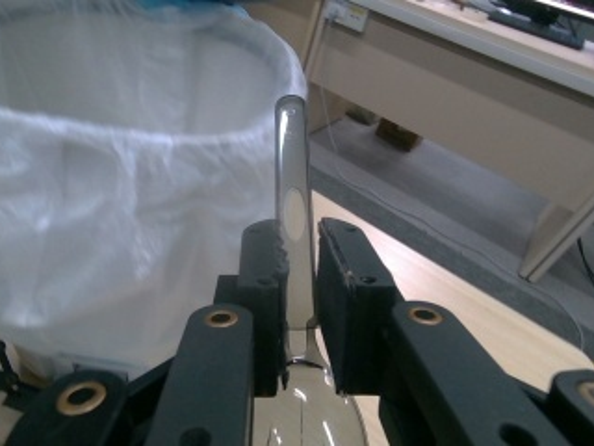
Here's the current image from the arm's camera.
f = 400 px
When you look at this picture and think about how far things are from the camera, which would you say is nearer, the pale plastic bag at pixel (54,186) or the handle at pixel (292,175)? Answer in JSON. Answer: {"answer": "handle"}
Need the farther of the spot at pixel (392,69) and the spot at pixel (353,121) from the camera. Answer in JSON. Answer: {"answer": "spot at pixel (353,121)"}
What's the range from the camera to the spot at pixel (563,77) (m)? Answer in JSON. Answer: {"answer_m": 1.27}
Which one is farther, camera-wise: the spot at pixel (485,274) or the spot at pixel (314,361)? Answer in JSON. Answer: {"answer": "spot at pixel (485,274)"}
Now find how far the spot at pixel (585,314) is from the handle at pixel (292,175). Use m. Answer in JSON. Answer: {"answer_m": 1.83}
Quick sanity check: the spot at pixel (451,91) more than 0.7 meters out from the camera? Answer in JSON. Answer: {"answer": true}
